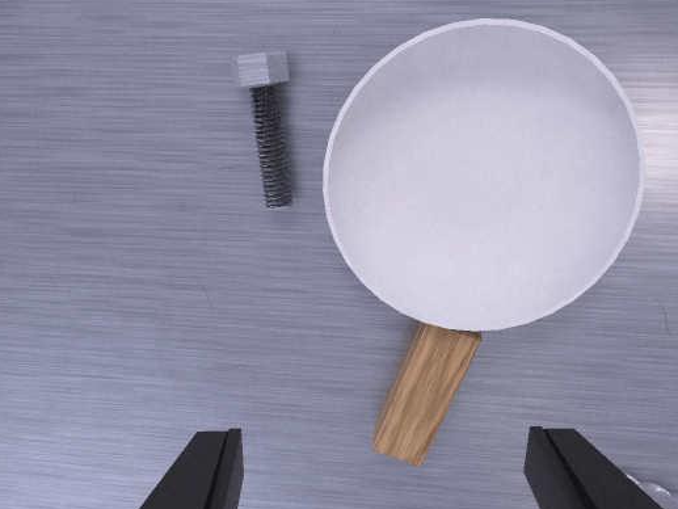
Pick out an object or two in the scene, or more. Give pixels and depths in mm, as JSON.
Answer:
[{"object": "bowl", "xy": [484, 175], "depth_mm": 398}, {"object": "bolt", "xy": [268, 121], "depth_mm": 389}, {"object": "block", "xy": [424, 391], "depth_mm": 420}]

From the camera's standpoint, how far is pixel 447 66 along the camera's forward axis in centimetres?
36.6

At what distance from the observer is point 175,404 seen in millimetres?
492

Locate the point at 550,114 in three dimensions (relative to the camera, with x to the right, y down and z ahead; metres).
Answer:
(0.131, -0.086, 0.375)

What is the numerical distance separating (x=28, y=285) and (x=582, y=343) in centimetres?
42.2

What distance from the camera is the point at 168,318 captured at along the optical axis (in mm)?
468

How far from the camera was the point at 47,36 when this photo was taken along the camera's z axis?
41.1 cm

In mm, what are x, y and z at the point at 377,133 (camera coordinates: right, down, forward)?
(24, -77, 386)

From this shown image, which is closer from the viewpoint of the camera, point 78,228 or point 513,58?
point 513,58

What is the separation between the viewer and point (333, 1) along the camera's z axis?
1.249 feet

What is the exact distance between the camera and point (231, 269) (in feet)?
1.468

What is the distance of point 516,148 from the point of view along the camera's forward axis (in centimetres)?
39.0

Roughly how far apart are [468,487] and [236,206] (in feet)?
0.940

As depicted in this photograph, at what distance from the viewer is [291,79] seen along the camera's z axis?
1.309ft

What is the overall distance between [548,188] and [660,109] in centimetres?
8.0

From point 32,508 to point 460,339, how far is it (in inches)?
16.77
